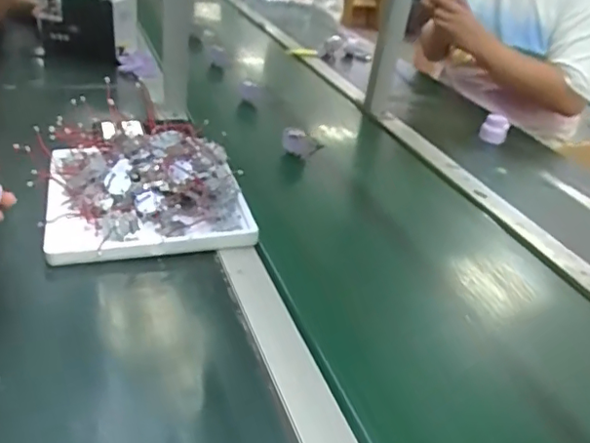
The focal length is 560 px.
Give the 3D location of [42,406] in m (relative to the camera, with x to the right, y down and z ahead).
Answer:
(-0.219, 0.160, 0.488)

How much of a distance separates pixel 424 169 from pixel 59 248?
2.951ft

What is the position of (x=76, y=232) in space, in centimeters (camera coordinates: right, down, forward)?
(-25.9, 1.3, 66.6)

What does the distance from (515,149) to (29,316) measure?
0.96 metres

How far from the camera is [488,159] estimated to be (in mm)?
1213

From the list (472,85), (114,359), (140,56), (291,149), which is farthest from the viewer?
(472,85)

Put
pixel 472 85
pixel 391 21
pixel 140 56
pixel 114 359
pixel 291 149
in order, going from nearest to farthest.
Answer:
pixel 114 359 < pixel 291 149 < pixel 391 21 < pixel 140 56 < pixel 472 85

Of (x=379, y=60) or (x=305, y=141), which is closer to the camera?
(x=305, y=141)

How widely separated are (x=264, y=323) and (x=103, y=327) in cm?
18.3

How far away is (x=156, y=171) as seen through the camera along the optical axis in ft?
2.35

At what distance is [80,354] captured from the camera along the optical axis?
0.54 m

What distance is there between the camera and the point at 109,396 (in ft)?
1.63

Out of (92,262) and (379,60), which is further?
(379,60)

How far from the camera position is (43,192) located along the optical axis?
68.0 centimetres

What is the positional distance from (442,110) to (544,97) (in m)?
0.29

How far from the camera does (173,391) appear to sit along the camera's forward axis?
0.52 m

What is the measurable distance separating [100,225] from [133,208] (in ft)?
0.14

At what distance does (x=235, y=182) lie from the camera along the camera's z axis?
2.468ft

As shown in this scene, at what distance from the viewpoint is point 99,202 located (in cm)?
69.7

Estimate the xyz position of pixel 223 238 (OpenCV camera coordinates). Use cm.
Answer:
(-8.9, 2.1, 70.5)

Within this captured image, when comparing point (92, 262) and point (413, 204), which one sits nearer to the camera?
point (92, 262)

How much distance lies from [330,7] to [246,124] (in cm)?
139.2

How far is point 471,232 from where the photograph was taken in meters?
1.33
